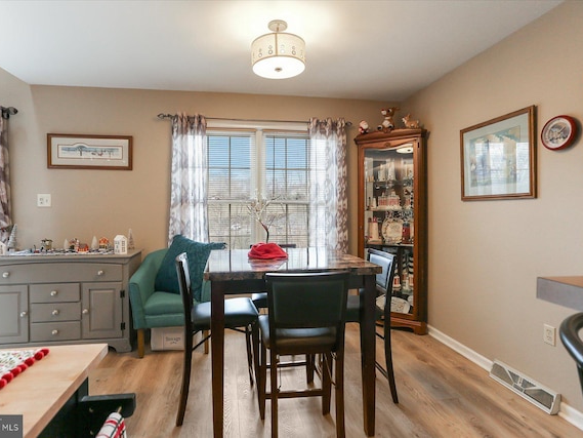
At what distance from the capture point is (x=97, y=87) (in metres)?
3.29

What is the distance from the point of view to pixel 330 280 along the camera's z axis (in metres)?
1.52

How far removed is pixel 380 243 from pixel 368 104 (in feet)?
5.23

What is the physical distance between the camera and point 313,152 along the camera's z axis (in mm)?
3673

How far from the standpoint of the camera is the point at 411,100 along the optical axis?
12.1 feet

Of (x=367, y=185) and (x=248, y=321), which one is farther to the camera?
(x=367, y=185)

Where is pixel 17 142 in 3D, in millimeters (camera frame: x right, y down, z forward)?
(-2688, -755, 3176)

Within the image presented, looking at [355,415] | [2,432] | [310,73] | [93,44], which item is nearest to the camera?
[2,432]

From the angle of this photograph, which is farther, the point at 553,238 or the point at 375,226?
the point at 375,226

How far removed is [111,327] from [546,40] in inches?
151

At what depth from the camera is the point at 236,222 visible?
3609 millimetres

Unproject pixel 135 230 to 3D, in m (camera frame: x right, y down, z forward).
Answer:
(-1.61, 0.12, 3.38)

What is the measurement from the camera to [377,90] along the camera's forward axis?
3541 mm

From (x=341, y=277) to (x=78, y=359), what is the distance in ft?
3.46

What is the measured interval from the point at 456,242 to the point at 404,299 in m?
0.83

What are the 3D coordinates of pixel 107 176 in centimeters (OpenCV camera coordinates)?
(-188, -43, 332)

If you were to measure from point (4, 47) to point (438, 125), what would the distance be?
3.71 metres

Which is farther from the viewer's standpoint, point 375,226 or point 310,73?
point 375,226

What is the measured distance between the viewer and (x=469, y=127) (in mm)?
2805

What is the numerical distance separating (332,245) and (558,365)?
2047 millimetres

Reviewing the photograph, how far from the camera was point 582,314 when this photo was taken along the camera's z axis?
64 centimetres

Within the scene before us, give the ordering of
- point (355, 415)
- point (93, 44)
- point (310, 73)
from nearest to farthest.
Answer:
point (355, 415), point (93, 44), point (310, 73)

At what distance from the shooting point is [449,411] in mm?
2033
